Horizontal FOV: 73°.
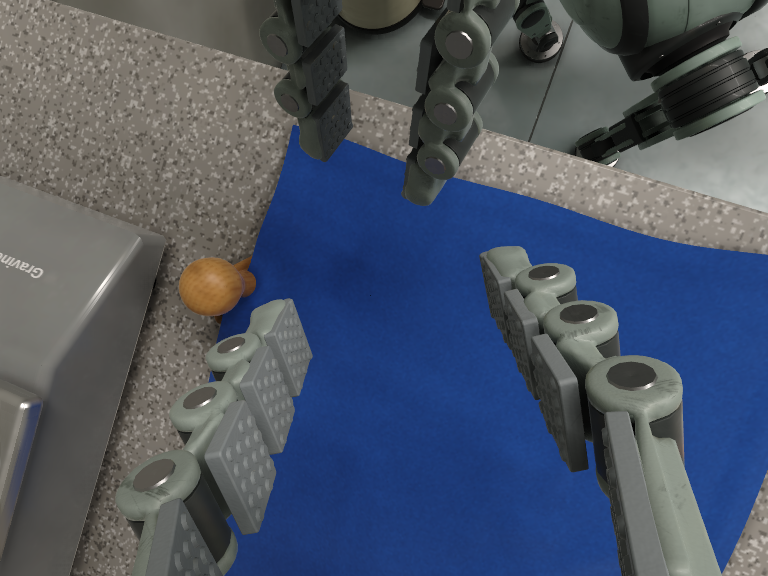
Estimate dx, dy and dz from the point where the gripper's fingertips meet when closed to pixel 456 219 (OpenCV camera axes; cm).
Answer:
(4.0, -5.3, 15.6)

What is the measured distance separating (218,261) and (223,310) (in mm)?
26

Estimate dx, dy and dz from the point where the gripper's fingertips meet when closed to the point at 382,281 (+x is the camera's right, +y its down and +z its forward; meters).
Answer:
(-0.004, -0.017, 0.166)

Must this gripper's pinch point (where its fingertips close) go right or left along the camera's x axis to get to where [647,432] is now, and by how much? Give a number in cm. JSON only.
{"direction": "right", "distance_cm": 3.7}

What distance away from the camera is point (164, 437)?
353mm

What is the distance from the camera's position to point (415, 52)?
120.7cm

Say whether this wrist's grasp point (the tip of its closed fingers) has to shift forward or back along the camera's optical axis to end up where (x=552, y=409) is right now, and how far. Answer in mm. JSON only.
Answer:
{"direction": "back", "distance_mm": 46}

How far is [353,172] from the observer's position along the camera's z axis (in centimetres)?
31.6

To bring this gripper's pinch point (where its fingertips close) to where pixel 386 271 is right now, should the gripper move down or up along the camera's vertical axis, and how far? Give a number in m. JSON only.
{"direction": "up", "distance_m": 0.023}

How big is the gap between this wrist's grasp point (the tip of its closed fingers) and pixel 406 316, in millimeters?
166

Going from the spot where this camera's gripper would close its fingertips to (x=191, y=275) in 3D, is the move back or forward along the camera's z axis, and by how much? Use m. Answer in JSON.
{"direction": "forward", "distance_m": 0.113}

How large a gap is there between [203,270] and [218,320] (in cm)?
6.9

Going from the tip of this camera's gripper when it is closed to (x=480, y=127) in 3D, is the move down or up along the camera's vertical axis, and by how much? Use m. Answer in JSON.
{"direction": "up", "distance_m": 0.069}

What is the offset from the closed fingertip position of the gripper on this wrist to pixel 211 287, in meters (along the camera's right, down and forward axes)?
(-0.090, -0.013, 0.112)

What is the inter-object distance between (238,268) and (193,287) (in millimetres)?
62

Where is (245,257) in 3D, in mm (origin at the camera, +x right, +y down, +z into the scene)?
(-90, -20, 336)

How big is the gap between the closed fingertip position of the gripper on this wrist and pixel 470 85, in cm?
7.6

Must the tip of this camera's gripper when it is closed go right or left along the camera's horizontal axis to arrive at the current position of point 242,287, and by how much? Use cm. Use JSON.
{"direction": "left", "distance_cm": 8.0}

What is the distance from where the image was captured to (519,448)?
0.305m

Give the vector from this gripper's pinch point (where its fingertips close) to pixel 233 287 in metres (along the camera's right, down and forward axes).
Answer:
(-0.081, -0.013, 0.118)
